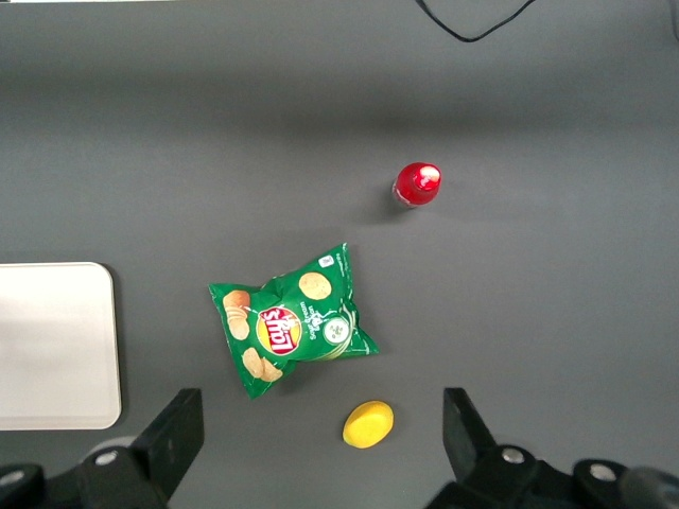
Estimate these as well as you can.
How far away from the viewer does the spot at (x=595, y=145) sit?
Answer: 59.9 cm
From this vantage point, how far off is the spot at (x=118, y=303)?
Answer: 60.9 cm
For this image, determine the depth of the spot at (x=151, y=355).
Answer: 61.7 cm
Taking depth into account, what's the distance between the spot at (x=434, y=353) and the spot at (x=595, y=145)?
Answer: 37.4 cm
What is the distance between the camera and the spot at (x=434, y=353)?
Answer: 61.7 cm
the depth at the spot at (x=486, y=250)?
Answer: 60.4 cm
